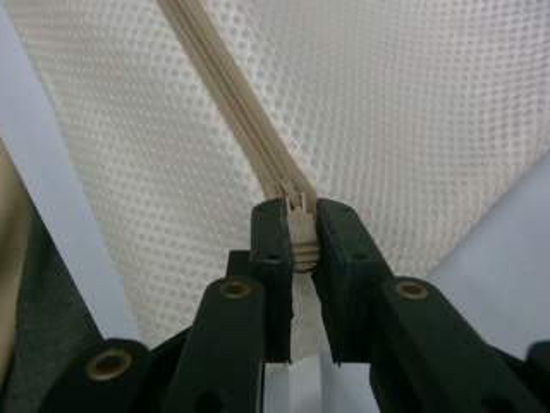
Check whether the distance from the camera to the zipper near (222, 78) is below 20 centimeters. (yes/no)
Yes
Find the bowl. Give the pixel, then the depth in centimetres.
The camera can't see the bowl from here.
